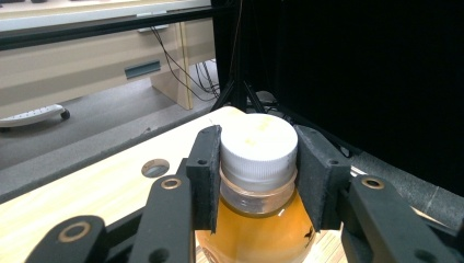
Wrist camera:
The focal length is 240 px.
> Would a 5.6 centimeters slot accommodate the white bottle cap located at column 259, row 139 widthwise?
Yes
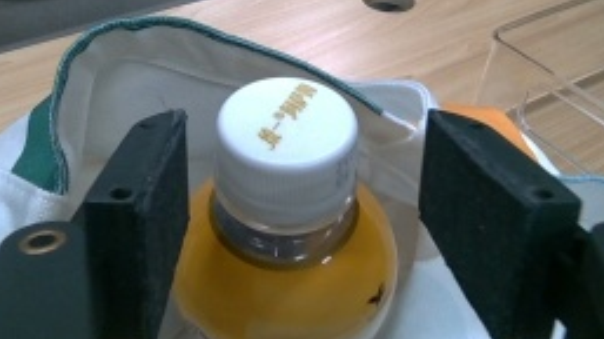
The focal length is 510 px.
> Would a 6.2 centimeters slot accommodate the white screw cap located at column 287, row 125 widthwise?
Yes
